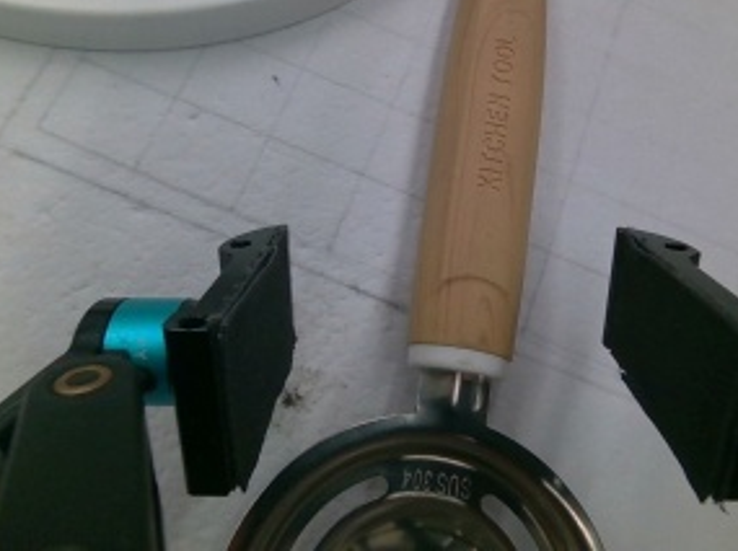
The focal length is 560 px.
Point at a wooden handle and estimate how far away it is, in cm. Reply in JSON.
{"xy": [475, 239], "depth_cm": 10.9}
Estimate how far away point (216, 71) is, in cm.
13.3
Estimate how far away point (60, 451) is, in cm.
5.3
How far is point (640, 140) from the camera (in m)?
0.142
